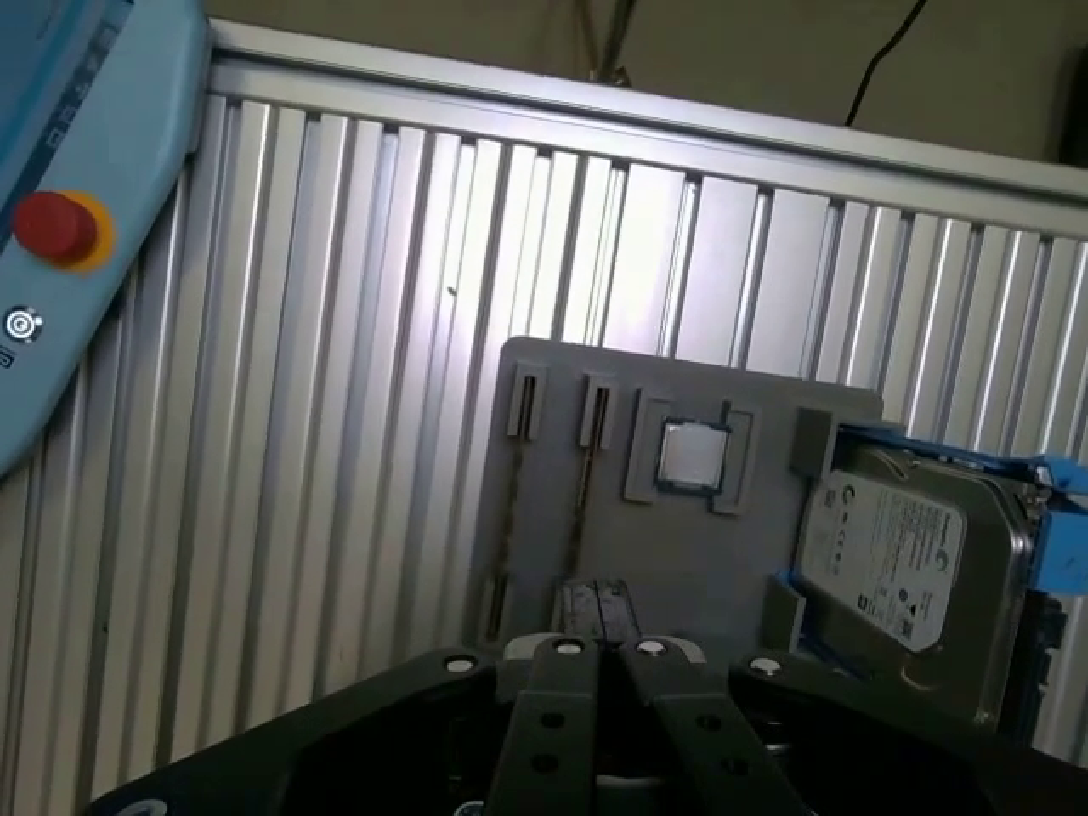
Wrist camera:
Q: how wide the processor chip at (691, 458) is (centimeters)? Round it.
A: 3 cm
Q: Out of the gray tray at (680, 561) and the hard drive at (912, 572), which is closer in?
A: the hard drive
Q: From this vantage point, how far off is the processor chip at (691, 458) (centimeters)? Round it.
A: 34 cm
